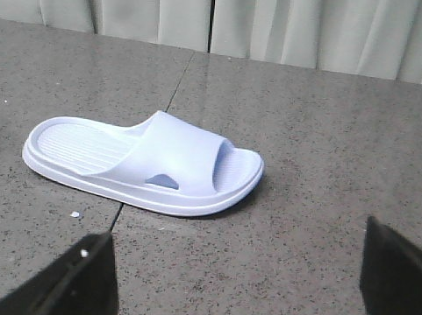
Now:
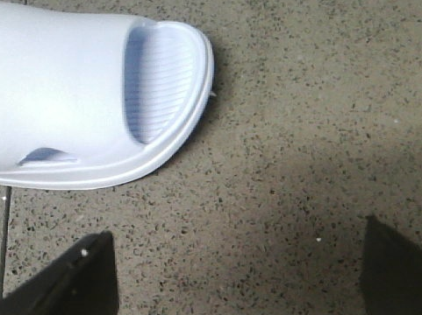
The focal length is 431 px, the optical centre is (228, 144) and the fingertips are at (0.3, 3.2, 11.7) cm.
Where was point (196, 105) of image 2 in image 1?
[250, 183]
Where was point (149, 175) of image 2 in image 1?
[210, 217]
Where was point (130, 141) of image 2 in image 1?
[211, 185]
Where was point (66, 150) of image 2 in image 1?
[175, 179]
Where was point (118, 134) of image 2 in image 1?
[207, 179]
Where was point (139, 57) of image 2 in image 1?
[222, 157]
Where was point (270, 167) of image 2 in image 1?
[285, 233]
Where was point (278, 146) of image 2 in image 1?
[291, 224]
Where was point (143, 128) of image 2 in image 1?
[218, 185]
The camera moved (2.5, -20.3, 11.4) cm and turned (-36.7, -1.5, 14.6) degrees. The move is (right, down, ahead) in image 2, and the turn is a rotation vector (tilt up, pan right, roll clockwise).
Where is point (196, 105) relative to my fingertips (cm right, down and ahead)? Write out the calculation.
Same point in image 1: (250, 183)
Lens distortion: small
Without the rotation = (250, 183) rotated by (36.7, 1.5, -14.6) degrees = (237, -128)
Disparity in y = -128 - 105 = -233 px
Pixels from centre = -128 - 144 = -272 px
Depth = (focal length * move down - pixels from centre * move ahead) / disparity = (431 * (-20.3) - (-272) * 11.4) / (-233) = (-8749.3 - (-3100.8)) / (-233) = -5648.5 / (-233) = 24.2 cm
Right of the camera = (x - centre x) * depth / focal length = (196 - 228) * 24.2 / 431 = -1.8 cm
Down from the camera = (y - centre y) * depth / focal length = (105 - 144) * 24.2 / 431 = -2.2 cm
Offset = (right, down, depth) - fingertips = (-1.8, -2.2, 24.2) - (0.3, 3.2, 11.7) = (-2.1, -5.4, 12.5) cm
Between the fingers? no
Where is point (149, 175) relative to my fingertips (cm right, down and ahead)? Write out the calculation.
Same point in image 1: (210, 217)
Lens distortion: small
Without the rotation = (210, 217) rotated by (36.7, 1.5, -14.6) degrees = (203, -72)
Disparity in y = -72 - 175 = -247 px
Pixels from centre = -72 - 144 = -216 px
Depth = (focal length * move down - pixels from centre * move ahead) / disparity = (431 * (-20.3) - (-216) * 11.4) / (-247) = (-8749.3 - (-2462.4)) / (-247) = -6286.9 / (-247) = 25.5 cm
Right of the camera = (x - centre x) * depth / focal length = (149 - 228) * 25.5 / 431 = -4.7 cm
Down from the camera = (y - centre y) * depth / focal length = (175 - 144) * 25.5 / 431 = 1.8 cm
Offset = (right, down, depth) - fingertips = (-4.7, 1.8, 25.5) - (0.3, 3.2, 11.7) = (-5.0, -1.4, 13.8) cm
Between the fingers? no
